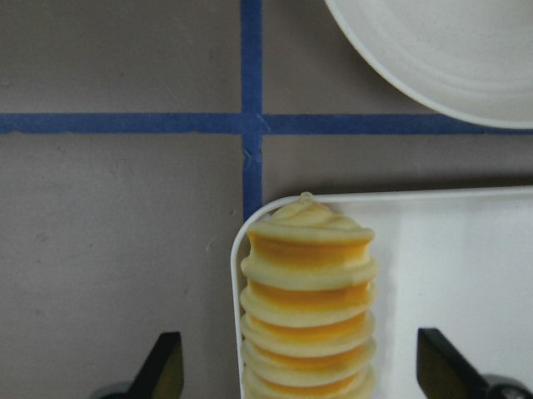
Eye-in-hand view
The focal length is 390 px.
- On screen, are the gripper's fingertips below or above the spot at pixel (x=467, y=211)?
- below
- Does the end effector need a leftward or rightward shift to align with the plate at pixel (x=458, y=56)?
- right
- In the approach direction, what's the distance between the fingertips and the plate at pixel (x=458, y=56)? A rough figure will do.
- 3cm
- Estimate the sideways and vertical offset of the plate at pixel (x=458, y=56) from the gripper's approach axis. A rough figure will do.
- right: 8cm, then up: 12cm
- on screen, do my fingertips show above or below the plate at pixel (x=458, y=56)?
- below
